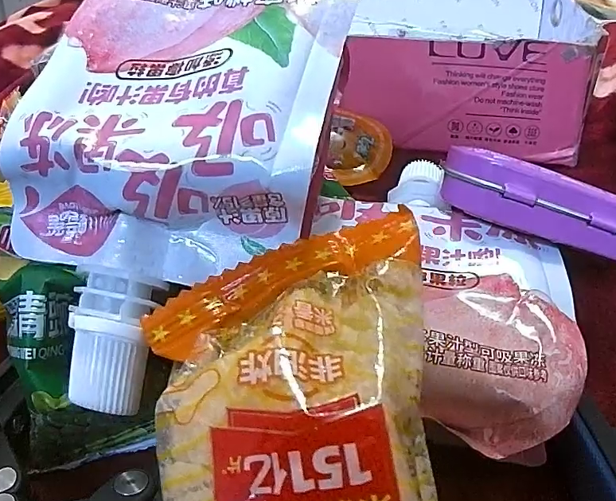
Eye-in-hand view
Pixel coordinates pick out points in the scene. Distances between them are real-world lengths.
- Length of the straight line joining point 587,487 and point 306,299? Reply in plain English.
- 0.062 meters
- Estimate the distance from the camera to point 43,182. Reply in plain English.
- Its depth is about 0.092 meters.
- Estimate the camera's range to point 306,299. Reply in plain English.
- Somewhere near 0.078 meters.
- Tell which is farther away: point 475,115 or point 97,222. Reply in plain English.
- Point 475,115 is more distant.
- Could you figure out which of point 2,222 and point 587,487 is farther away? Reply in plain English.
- Looks like point 2,222.
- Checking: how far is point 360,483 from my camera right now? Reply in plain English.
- I'd estimate 0.062 meters.
